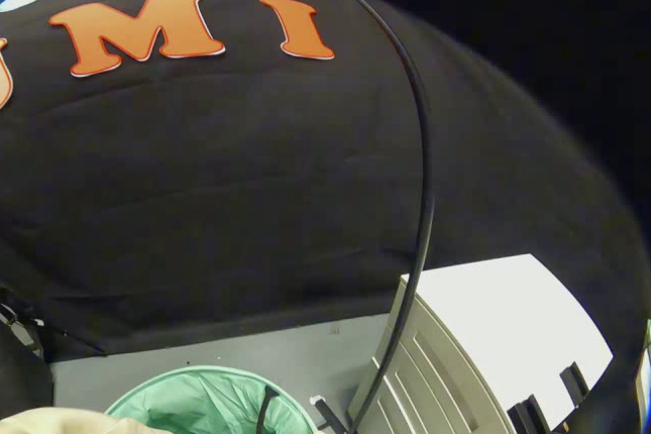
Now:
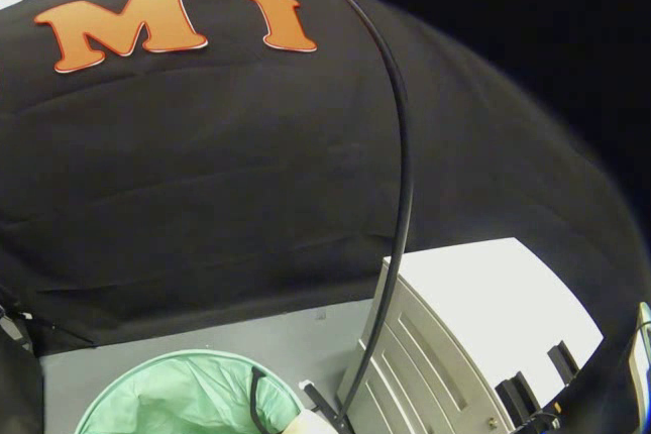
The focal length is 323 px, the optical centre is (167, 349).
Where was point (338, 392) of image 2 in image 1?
[349, 408]
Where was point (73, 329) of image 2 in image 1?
[84, 337]
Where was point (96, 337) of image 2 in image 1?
[107, 346]
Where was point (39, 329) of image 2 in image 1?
[51, 336]
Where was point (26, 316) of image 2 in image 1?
[38, 322]
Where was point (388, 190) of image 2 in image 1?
[404, 203]
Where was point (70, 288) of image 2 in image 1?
[83, 296]
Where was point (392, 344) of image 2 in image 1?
[405, 362]
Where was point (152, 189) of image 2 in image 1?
[168, 198]
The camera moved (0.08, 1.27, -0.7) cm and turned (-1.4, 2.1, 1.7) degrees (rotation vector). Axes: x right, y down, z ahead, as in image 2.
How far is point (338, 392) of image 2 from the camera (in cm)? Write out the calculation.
Same point in image 1: (349, 408)
Lens distortion: too large to triangulate
Depth by eye ≈ 82.3 cm
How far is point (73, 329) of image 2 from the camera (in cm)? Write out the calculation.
Same point in image 1: (84, 337)
Lens distortion: small
Without the rotation = (84, 337) rotated by (1.4, -2.1, -1.7) degrees = (71, 332)
Parallax in y = 332 - 329 = 3 px, too small to triangulate
Depth by eye ≈ 105.6 cm
